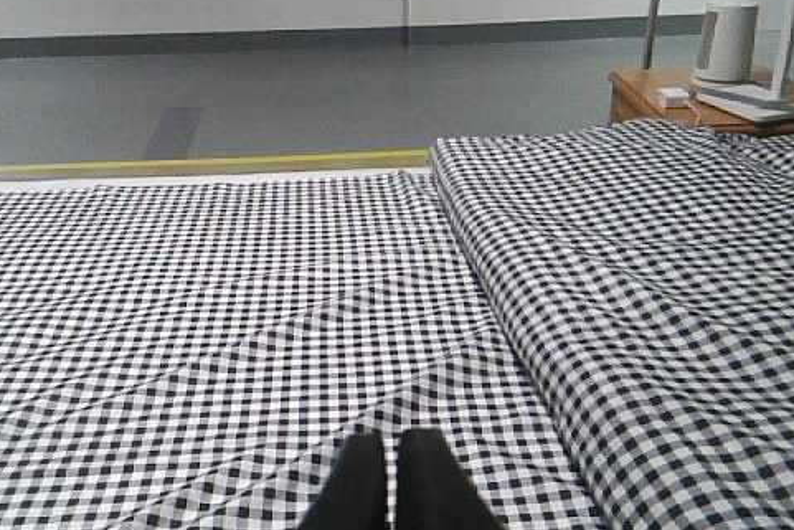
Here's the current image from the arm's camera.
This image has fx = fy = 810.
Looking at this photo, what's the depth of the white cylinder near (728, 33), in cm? Approximately 189 centimeters.
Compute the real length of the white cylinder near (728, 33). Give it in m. Around 0.18 meters, longest side.
